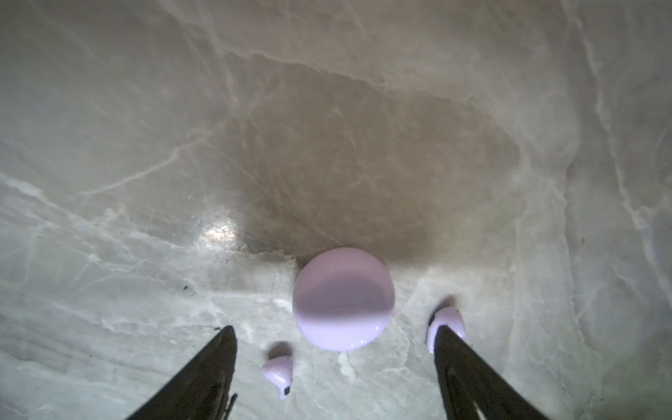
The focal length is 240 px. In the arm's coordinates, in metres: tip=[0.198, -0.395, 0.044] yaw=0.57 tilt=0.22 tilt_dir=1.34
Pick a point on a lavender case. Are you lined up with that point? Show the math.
Lavender case: at (343, 298)
Spot straight below the gripper: (330, 319)
Offset right in the image ≈ 0.005 m
Offset up in the image ≈ 0.010 m
Image right, in the arm's axes = (cos(yaw), sin(yaw)) = (cos(0.57), sin(0.57)) = (0.842, 0.540)
Image up, in the arm's axes = (-sin(yaw), cos(yaw)) = (-0.540, 0.842)
Move = offset right * image right + offset up * image up = 0.005 * (0.842, 0.540) + 0.010 * (-0.540, 0.842) = (-0.001, 0.011) m
Goal = tip + move = (0.198, -0.395) + (-0.001, 0.011) = (0.197, -0.384) m
Length of the move = sqrt((-0.001)^2 + 0.011^2) = 0.011 m
Lined up (within 0.02 m)? 0.011 < 0.02, so yes
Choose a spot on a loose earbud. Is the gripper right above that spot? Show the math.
Loose earbud: at (278, 375)
Spot straight below the gripper: (330, 319)
Offset right in the image ≈ -0.028 m
Offset up in the image ≈ -0.039 m
Image right, in the arm's axes = (cos(yaw), sin(yaw)) = (cos(0.57), sin(0.57)) = (0.842, 0.540)
Image up, in the arm's axes = (-sin(yaw), cos(yaw)) = (-0.540, 0.842)
Move = offset right * image right + offset up * image up = -0.028 * (0.842, 0.540) + (-0.039) * (-0.540, 0.842) = (-0.003, -0.048) m
Goal = tip + move = (0.198, -0.395) + (-0.003, -0.048) = (0.195, -0.443) m
Length of the move = sqrt((-0.003)^2 + (-0.048)^2) = 0.048 m
Lined up (within 0.02 m)? 0.048 >= 0.02, so no
